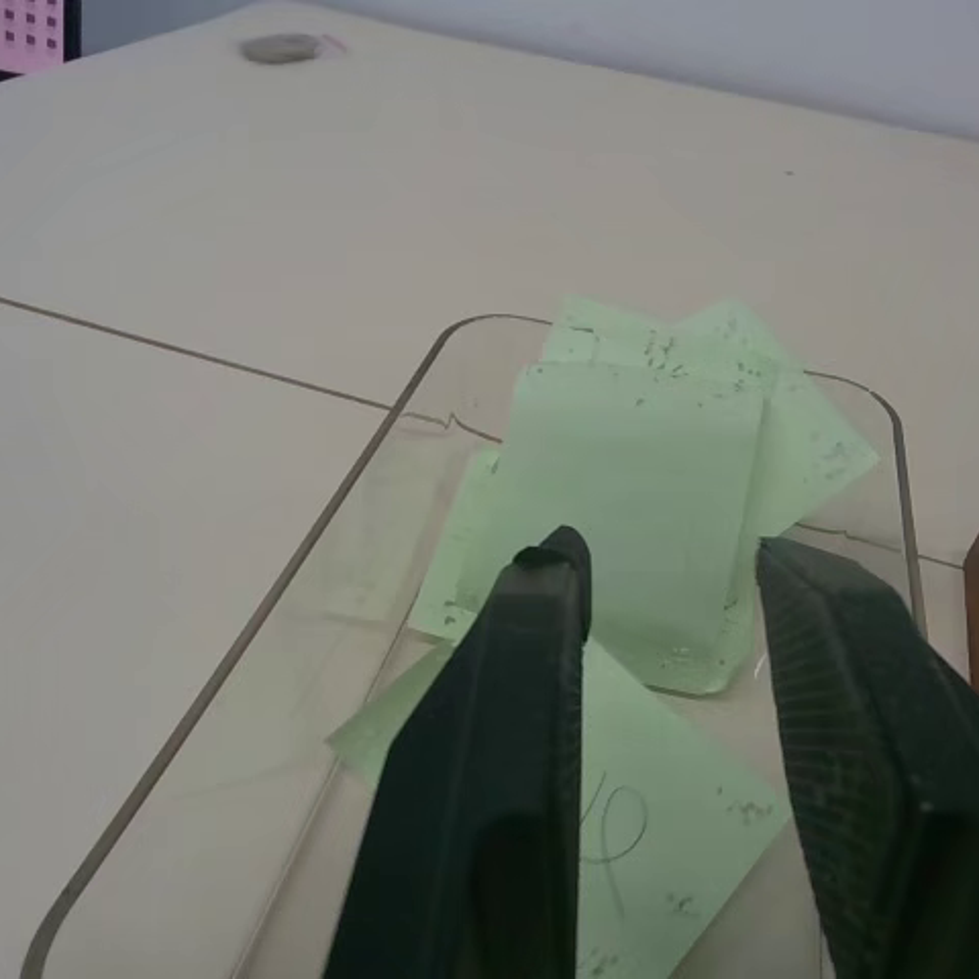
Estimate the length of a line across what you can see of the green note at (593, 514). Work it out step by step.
Physical size ≈ 5.6 cm
Endpoints: (494, 496), (740, 543)
Apparent size = √((740 − 494)² + (543 − 496)²) = 250 px
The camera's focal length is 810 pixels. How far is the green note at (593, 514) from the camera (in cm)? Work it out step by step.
Depth = focal length × physical size / apparent size = 810 × 5.6 / 250 = 18.1 cm
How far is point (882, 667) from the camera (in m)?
0.07
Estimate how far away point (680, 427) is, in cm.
18.0
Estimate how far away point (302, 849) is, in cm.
14.0
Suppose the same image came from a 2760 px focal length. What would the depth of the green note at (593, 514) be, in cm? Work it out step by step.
Depth = focal length × physical size / apparent size = 2760 × 5.6 / 250 = 61.8 cm
